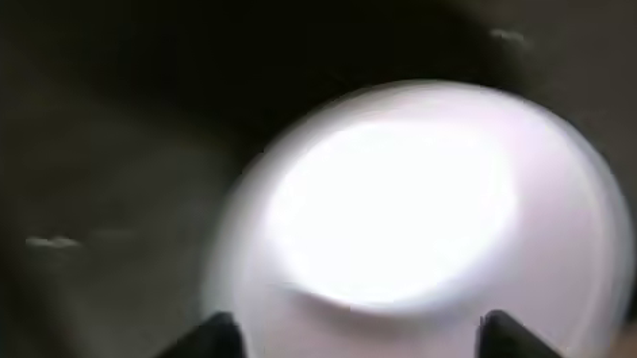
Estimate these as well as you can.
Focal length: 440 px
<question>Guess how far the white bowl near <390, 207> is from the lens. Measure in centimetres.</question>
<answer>15.9 cm.</answer>
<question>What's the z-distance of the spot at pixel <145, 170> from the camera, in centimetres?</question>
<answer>15.9 cm.</answer>
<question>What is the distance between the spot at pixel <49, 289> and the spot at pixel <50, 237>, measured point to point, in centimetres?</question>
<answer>2.0 cm.</answer>
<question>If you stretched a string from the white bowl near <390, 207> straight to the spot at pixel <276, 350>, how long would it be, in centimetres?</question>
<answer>6.9 cm.</answer>
